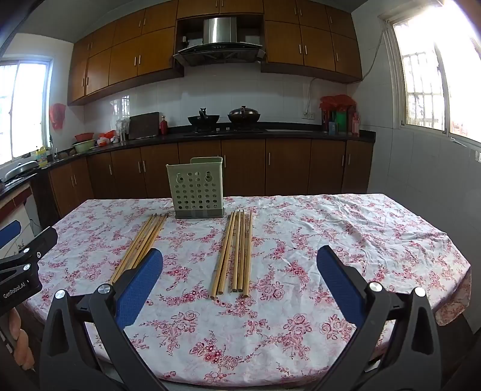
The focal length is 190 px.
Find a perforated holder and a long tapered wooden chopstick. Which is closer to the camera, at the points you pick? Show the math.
Perforated holder: at (196, 182), depth ≈ 42.8 cm
Long tapered wooden chopstick: at (214, 287), depth ≈ 25.6 cm
Depths: 25.6 < 42.8
Closer to the camera: long tapered wooden chopstick
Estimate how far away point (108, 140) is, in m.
1.842
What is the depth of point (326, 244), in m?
0.346
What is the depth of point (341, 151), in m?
1.551
